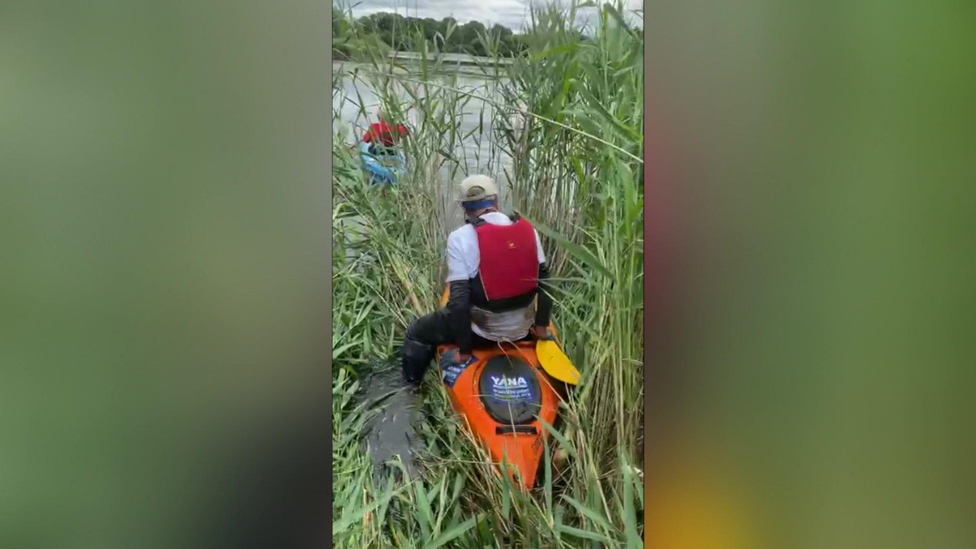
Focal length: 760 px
The black arm sleeve near (461,315) has a width of 11 cm.
The estimated width of the man in kayak near (483,284) is 56 cm.
The distance between the lens and the black arm sleeve near (461,315) is 382 cm.
From the image, the width of the kayak hull near (486,413) is estimated at 53 cm.
